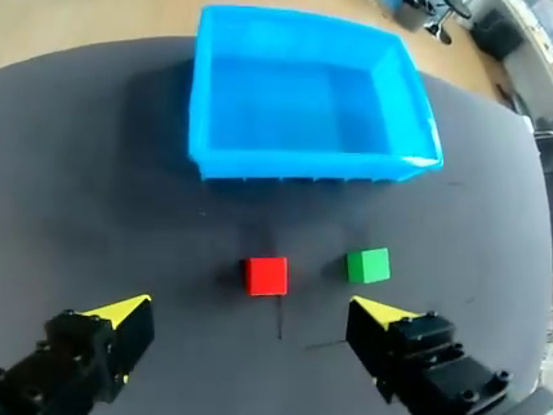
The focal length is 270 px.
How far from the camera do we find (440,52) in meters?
1.49

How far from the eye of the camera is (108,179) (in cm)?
22.4

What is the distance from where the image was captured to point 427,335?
62 mm

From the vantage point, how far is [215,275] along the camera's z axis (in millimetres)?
230

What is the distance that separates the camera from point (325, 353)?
23.5 centimetres

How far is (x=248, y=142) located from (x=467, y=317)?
363 mm

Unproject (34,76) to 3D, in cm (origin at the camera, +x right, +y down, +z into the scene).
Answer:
(-31.4, -17.4, 21.7)

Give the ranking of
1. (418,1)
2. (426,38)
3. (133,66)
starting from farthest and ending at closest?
(426,38), (418,1), (133,66)

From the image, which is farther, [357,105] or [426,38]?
[426,38]

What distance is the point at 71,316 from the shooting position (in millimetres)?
67

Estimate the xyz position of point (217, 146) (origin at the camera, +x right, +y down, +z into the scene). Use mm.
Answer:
(-56, -58, 250)

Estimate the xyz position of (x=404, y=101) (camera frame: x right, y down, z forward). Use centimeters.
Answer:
(14.4, -11.6, 26.1)

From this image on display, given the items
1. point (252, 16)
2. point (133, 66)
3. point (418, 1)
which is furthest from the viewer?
point (418, 1)

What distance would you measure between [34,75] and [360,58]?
427 mm

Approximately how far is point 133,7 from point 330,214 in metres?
1.61

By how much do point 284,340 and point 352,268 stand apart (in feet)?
0.30

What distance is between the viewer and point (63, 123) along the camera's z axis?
22.2cm

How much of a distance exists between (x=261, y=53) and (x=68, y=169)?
9.61 inches

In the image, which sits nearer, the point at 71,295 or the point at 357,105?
the point at 71,295

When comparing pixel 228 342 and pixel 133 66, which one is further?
pixel 133 66

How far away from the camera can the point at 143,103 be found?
0.808 feet

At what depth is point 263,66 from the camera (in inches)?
10.82

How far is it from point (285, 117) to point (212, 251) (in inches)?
6.01
